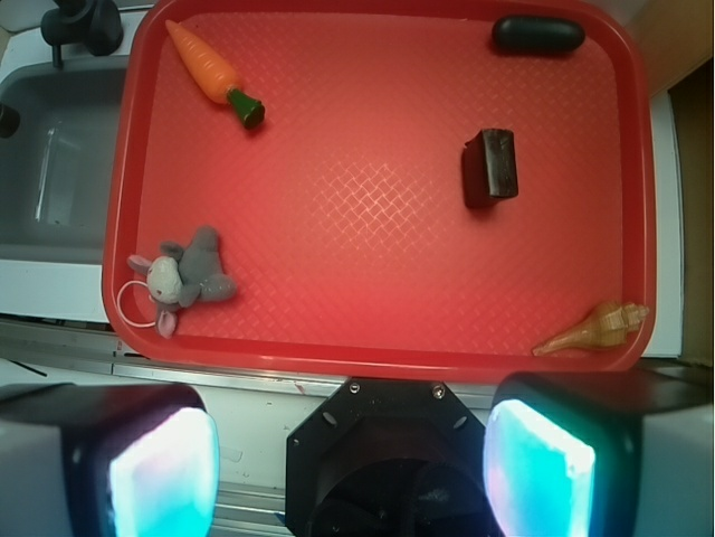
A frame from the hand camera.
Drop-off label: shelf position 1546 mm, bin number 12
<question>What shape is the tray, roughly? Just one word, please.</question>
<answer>Rectangular</answer>
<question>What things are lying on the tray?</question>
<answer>A carrot, a plush animal, a shell, a dark block and a dark rounded object</answer>
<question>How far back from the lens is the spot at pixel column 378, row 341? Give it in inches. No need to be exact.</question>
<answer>~11 in</answer>
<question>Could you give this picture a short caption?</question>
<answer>A few small objects, including a toy carrot and a plush animal, are spread out on a red tray.</answer>
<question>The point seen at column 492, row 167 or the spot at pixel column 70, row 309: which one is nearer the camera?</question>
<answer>the point seen at column 492, row 167</answer>
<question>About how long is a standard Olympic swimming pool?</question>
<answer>50 metres</answer>
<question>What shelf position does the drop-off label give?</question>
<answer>The label gives a shelf position of 1546 mm.</answer>
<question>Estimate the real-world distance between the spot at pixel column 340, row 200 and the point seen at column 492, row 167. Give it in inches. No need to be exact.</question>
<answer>~4 in</answer>
